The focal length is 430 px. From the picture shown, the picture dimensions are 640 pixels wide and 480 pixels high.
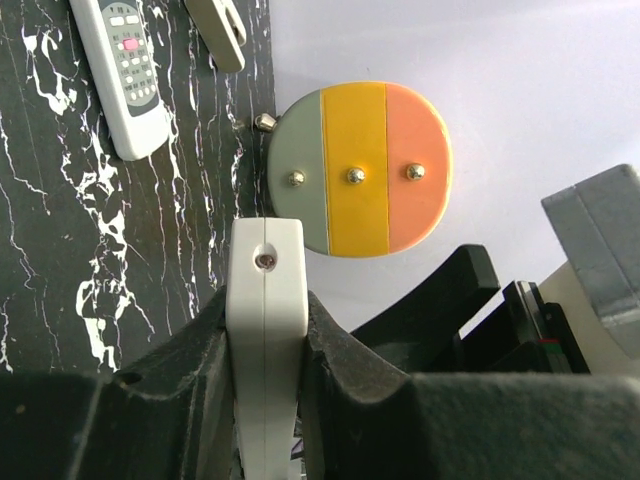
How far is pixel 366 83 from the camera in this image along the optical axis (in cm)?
54.6

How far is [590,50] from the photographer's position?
2.317 ft

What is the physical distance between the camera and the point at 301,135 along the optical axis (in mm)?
564

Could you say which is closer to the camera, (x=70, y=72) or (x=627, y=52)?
(x=70, y=72)

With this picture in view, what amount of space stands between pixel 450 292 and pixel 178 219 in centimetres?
24.8

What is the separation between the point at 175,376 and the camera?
76 millimetres

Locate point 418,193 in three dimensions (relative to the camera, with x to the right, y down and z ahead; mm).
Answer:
(125, -60, 572)

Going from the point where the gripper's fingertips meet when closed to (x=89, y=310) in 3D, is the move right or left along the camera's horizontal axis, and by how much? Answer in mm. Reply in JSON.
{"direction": "left", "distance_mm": 115}

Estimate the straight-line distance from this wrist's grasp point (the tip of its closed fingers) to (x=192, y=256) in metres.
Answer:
0.251

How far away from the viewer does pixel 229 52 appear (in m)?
0.433

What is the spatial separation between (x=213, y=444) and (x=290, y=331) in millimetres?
32

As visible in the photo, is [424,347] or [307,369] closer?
[307,369]

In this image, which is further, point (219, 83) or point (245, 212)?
point (245, 212)

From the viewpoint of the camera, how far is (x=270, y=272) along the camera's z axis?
110mm

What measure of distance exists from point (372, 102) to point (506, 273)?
41.9 cm

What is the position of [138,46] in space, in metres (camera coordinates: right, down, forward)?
(-0.117, -0.125, 0.267)

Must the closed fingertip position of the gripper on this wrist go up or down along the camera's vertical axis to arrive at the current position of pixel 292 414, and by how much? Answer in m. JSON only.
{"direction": "down", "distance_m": 0.035}

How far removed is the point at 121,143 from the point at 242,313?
0.205 metres

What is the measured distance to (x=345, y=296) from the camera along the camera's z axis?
2.767 ft

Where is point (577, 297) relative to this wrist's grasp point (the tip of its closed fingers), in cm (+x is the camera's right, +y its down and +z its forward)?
(10.7, 0.1, 1.0)

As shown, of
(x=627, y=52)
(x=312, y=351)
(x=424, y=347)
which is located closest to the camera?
(x=312, y=351)

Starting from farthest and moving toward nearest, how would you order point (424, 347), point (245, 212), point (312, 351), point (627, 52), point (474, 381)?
point (627, 52), point (245, 212), point (424, 347), point (312, 351), point (474, 381)

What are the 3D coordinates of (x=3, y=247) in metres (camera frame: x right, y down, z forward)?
(-0.142, 0.003, 0.179)

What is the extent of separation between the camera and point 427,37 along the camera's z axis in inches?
29.16

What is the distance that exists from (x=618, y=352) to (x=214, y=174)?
37.3 centimetres

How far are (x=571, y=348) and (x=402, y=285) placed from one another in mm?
669

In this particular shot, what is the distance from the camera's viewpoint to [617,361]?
0.141 metres
